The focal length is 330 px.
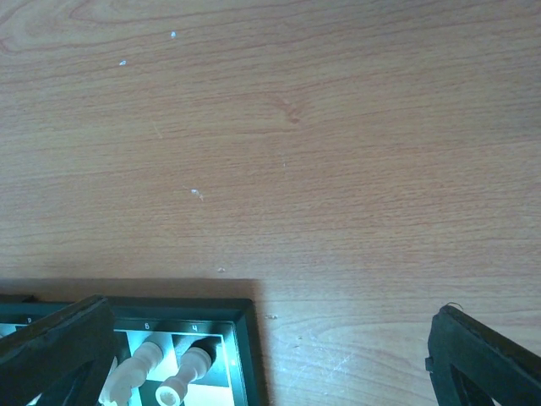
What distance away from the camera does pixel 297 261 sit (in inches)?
6.98

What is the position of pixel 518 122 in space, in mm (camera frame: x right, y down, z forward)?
(104, -34, 138)

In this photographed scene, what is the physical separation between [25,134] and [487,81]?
264mm

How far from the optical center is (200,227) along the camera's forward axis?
7.49 inches

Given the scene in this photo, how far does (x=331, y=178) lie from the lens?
6.46 inches

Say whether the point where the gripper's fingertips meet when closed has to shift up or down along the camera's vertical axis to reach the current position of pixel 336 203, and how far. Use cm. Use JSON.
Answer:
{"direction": "up", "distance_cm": 3.3}

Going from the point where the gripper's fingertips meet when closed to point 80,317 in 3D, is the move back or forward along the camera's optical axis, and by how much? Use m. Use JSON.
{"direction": "back", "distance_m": 0.018}

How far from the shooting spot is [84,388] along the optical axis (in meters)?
0.08

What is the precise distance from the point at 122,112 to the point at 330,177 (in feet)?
0.41

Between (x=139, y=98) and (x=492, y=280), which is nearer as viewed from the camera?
(x=492, y=280)

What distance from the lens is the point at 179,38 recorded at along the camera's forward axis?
0.571 ft

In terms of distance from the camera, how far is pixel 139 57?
0.18 metres

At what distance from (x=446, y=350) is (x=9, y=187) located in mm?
274

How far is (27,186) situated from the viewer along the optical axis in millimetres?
223

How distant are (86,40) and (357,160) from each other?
169 millimetres

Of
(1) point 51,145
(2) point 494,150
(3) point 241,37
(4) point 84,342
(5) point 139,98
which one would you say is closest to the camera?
(4) point 84,342

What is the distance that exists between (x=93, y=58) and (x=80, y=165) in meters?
0.07

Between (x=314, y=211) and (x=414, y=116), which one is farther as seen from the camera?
(x=314, y=211)

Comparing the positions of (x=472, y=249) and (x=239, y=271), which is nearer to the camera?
(x=472, y=249)

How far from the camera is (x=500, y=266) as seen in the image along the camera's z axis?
0.490 ft

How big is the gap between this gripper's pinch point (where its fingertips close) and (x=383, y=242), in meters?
0.09

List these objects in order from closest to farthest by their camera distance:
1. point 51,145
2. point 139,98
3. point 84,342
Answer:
1. point 84,342
2. point 139,98
3. point 51,145

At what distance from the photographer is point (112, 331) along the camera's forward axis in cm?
9.1

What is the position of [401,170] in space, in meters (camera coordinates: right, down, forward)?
(0.061, -0.015, 0.154)

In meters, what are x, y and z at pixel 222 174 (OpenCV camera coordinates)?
(-0.026, -0.015, 0.181)

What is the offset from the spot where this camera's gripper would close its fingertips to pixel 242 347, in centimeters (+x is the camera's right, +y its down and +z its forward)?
(-1.7, 4.4, 8.3)

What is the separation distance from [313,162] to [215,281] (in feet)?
0.29
